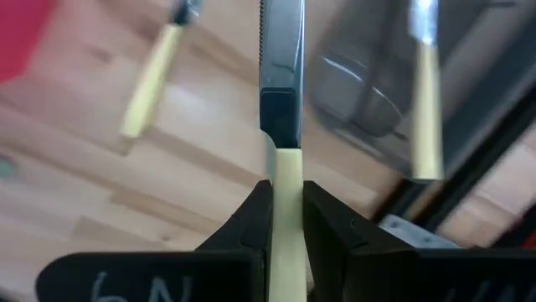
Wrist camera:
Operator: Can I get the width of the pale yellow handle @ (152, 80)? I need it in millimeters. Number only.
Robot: 23
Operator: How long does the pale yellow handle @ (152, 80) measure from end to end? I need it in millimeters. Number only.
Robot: 113
